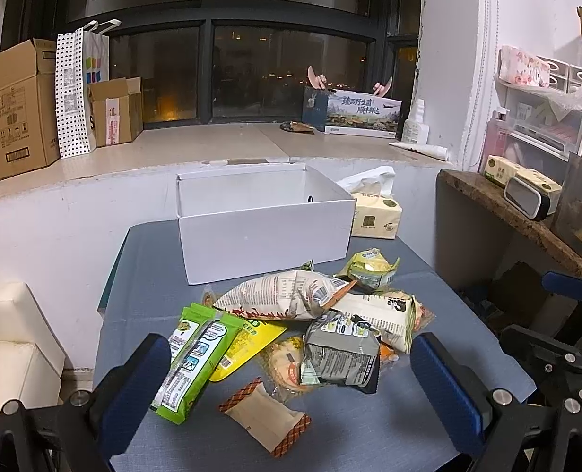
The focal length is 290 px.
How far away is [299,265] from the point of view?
497mm

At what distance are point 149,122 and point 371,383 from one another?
112.0 cm

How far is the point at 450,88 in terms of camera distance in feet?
2.456

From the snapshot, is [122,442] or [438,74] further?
[438,74]

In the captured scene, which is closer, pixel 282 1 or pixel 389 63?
pixel 282 1

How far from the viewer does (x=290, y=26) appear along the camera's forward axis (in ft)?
3.020

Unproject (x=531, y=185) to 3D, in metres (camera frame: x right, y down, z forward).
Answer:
(0.585, -0.133, 0.523)

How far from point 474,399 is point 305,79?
3.996ft

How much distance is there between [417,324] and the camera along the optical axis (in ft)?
1.210

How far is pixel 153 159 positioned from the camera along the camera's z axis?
1.972 feet

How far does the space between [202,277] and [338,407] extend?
277 mm

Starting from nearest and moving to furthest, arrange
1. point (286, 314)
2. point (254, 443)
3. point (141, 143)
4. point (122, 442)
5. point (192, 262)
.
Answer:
1. point (122, 442)
2. point (254, 443)
3. point (286, 314)
4. point (192, 262)
5. point (141, 143)

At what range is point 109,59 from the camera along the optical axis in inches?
31.05

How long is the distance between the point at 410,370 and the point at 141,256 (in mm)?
485

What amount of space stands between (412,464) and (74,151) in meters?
1.030

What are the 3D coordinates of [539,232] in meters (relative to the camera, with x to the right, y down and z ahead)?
(0.546, -0.017, 0.465)

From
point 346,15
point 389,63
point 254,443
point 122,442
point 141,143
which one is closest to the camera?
point 122,442

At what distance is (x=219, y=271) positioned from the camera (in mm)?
443

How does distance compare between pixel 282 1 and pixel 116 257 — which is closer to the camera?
pixel 116 257

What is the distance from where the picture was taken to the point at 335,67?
1.072 meters

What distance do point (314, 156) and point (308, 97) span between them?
19.48 inches

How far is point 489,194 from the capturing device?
2.062 feet

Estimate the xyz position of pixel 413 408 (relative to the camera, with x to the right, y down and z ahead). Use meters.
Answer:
(0.143, 0.199, 0.271)
